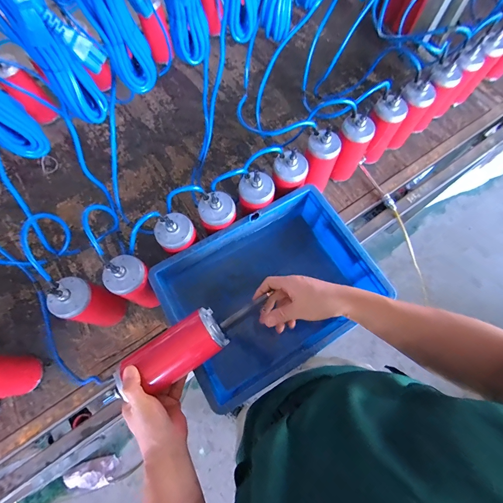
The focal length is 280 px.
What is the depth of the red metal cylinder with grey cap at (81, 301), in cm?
57.3
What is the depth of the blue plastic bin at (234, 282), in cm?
60.4
